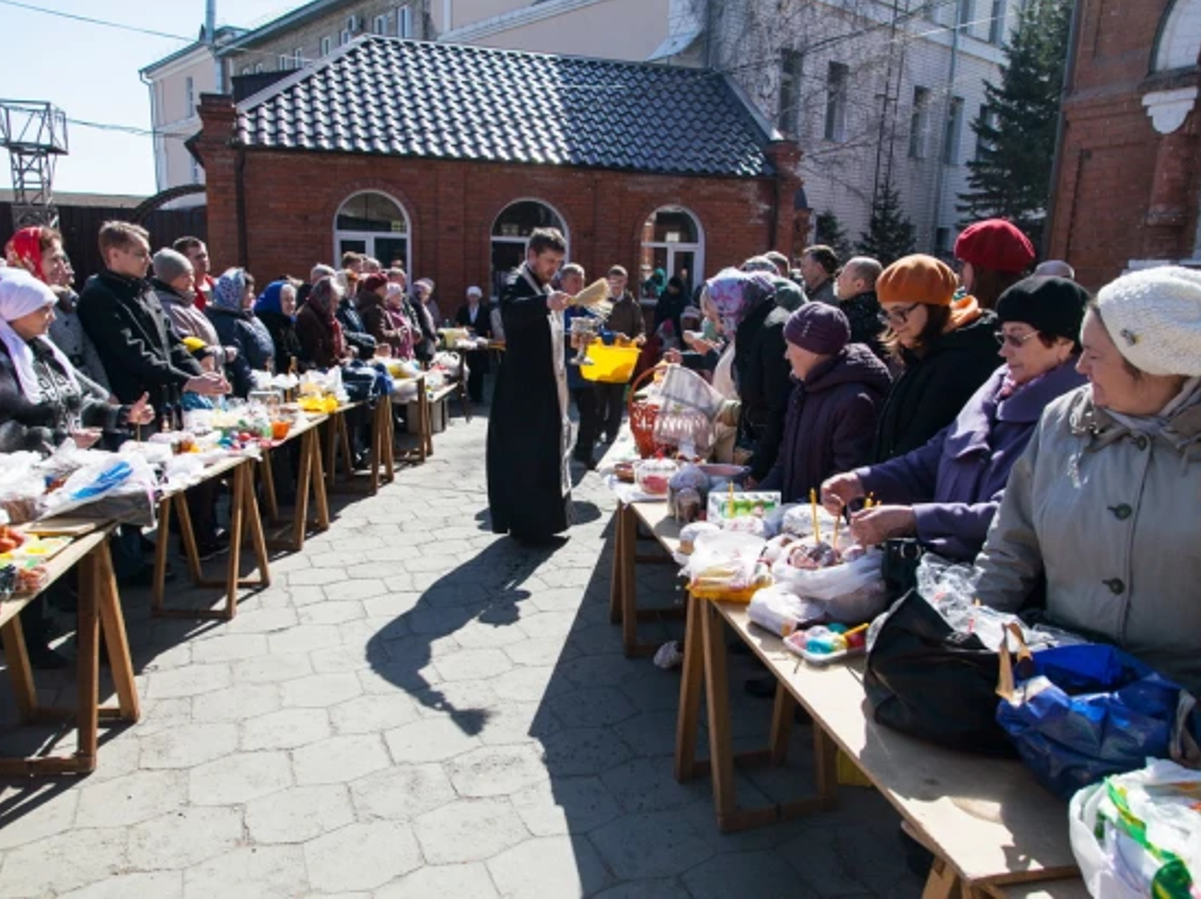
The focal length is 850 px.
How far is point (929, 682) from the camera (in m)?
1.663
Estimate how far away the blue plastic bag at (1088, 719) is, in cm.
148.5
